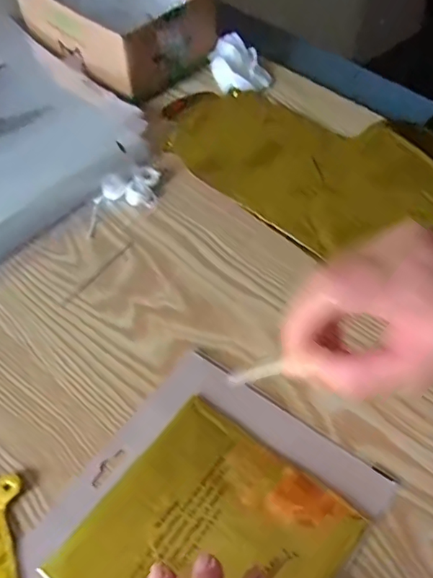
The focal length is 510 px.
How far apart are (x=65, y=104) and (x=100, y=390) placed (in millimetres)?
308

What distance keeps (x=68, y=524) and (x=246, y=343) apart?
16.6 cm

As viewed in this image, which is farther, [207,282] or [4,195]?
[4,195]

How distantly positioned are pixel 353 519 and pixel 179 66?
1.566ft

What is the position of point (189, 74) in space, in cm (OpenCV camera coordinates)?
(-2.8, -23.2, 59.0)

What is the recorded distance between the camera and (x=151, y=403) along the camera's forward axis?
0.350m

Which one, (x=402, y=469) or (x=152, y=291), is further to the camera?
(x=152, y=291)

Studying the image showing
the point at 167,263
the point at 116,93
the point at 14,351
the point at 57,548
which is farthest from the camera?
the point at 116,93

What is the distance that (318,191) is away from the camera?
17.89 inches

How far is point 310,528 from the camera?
29.1 cm

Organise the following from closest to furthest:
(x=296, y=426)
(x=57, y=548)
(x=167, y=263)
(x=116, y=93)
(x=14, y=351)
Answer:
1. (x=57, y=548)
2. (x=296, y=426)
3. (x=14, y=351)
4. (x=167, y=263)
5. (x=116, y=93)

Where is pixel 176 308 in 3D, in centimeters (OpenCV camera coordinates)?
(-3.1, 1.6, 39.9)

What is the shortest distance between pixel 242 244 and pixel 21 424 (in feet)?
0.716

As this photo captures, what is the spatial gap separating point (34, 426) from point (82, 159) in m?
0.251

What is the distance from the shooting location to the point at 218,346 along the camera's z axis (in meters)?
0.373

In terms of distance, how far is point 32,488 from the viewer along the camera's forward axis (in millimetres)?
318

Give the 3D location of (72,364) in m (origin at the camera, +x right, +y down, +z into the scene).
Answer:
(-0.104, 0.055, 0.373)

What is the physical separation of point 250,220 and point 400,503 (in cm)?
25.6

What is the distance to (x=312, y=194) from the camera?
17.85 inches

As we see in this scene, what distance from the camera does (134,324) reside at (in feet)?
1.280

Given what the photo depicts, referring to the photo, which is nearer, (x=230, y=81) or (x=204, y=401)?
(x=204, y=401)

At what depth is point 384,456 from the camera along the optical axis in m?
0.315

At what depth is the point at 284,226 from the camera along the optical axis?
44.1cm
